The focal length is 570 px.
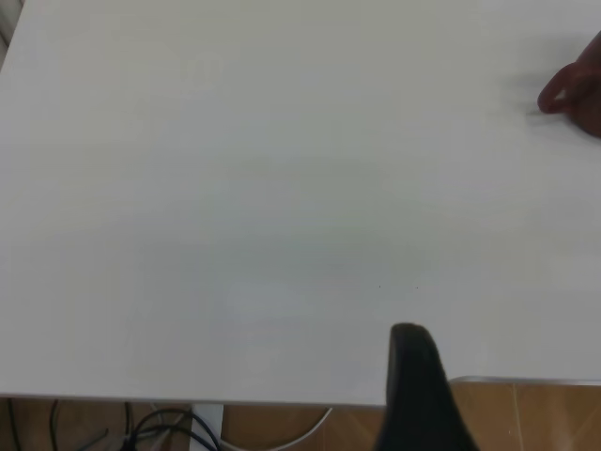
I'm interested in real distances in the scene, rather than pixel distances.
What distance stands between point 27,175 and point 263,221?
0.759 feet

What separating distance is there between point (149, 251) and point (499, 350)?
1.032 ft

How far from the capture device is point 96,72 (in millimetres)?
605

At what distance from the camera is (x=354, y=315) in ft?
1.621

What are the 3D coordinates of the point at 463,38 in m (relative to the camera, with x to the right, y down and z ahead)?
(0.167, -0.207, 0.620)

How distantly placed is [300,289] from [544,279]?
0.700ft

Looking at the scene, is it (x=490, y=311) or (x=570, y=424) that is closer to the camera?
(x=490, y=311)

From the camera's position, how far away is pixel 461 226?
52.8cm

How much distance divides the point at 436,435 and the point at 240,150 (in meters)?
0.499

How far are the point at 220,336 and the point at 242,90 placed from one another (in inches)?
10.17

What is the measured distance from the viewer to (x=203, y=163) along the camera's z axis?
558mm

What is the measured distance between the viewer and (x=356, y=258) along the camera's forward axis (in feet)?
1.692

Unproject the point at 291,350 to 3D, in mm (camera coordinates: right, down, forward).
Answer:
(-13, 99, 482)

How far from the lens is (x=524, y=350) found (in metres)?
0.481

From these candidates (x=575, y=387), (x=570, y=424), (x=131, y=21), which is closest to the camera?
(x=575, y=387)

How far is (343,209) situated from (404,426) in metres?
0.452

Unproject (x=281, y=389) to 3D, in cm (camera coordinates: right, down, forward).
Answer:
(-2.1, 12.8, 46.9)

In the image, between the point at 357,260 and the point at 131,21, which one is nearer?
the point at 357,260

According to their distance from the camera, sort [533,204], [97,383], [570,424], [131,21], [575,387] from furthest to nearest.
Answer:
[570,424] > [131,21] > [533,204] > [575,387] > [97,383]

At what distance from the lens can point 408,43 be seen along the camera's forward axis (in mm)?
618

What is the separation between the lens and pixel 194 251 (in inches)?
20.47

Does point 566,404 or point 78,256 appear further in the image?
point 566,404

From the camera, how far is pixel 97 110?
0.585 metres
